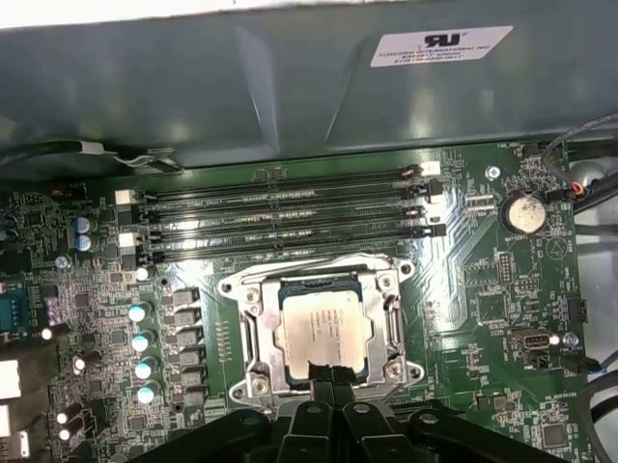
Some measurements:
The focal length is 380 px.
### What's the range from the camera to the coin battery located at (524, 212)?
201 millimeters.

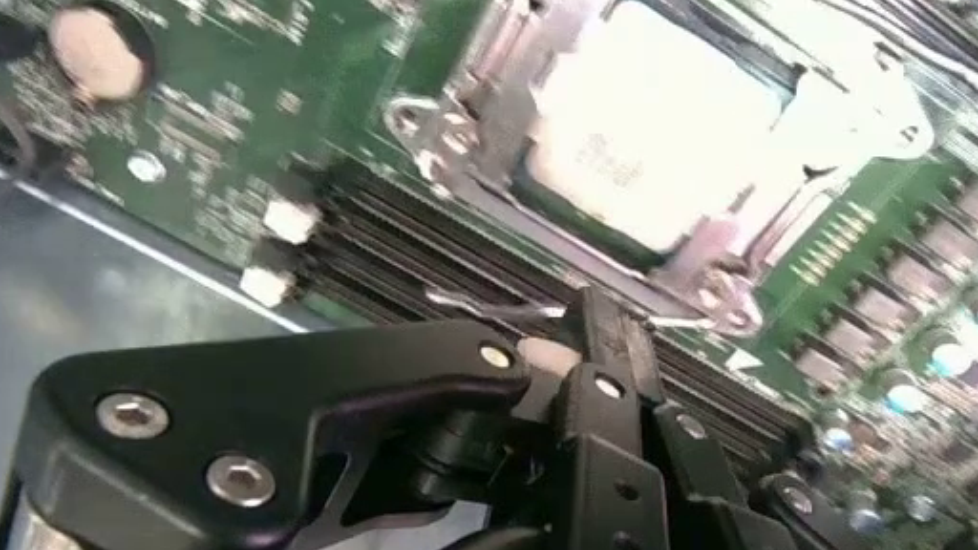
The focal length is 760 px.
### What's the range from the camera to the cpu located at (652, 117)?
158 millimeters.

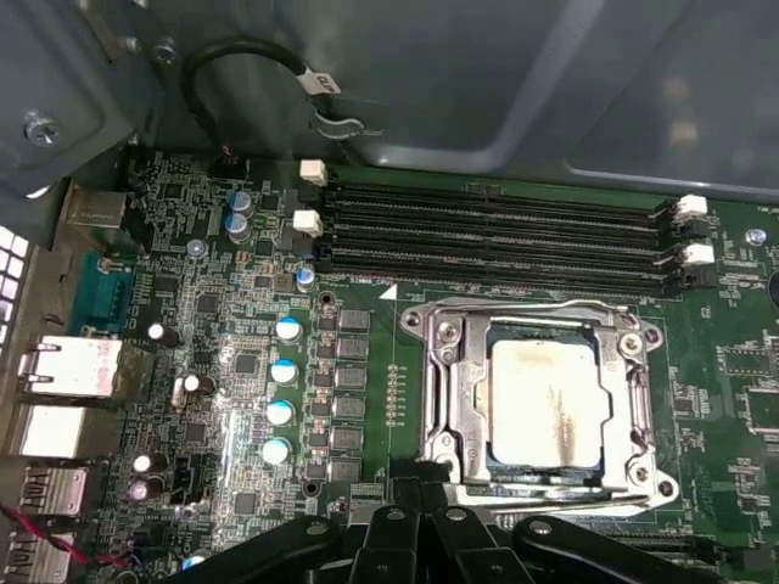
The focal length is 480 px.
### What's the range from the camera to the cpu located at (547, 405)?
170 millimeters.

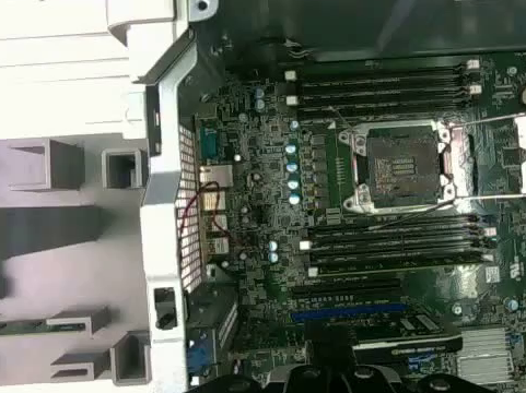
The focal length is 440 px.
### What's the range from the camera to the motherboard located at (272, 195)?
357 millimeters.

